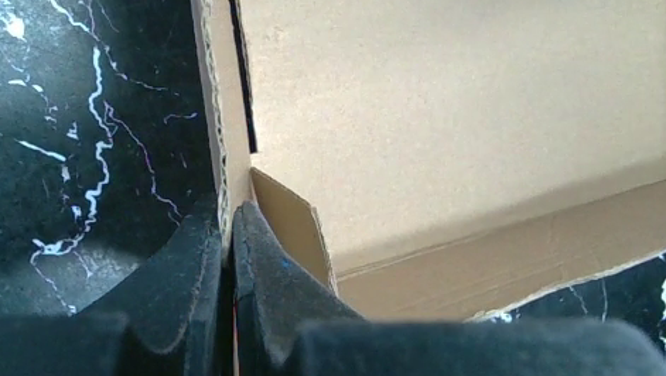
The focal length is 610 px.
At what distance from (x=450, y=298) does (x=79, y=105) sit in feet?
0.520

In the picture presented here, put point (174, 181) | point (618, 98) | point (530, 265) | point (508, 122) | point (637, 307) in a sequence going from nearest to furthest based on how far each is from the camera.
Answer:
point (174, 181), point (530, 265), point (508, 122), point (618, 98), point (637, 307)

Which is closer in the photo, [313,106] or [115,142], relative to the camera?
[115,142]

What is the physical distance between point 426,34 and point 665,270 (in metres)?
0.206

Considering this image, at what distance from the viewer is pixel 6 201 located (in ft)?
0.669

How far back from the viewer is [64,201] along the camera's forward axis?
0.214 m

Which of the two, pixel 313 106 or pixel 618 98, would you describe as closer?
pixel 313 106

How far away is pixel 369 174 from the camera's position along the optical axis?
0.862ft

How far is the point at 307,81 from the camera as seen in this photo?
9.57 inches

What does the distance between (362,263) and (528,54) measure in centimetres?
12.5

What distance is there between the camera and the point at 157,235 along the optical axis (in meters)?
0.232

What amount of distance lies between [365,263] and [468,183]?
62mm

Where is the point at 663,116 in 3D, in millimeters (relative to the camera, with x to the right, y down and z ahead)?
(170, -38, 344)

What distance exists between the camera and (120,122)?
8.61 inches

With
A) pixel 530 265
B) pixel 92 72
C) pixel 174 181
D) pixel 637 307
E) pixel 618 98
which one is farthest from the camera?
pixel 637 307

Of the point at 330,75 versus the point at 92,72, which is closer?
the point at 92,72

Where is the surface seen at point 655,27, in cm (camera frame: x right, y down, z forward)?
(16.2, -8.2, 33.1)

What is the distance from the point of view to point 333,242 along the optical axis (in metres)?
0.259

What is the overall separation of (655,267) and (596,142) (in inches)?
3.50

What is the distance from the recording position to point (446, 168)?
0.922 ft

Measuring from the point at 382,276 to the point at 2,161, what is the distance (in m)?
0.156

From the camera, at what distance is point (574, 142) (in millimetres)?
317

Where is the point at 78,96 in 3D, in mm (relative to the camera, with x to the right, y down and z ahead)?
(-92, -33, 210)
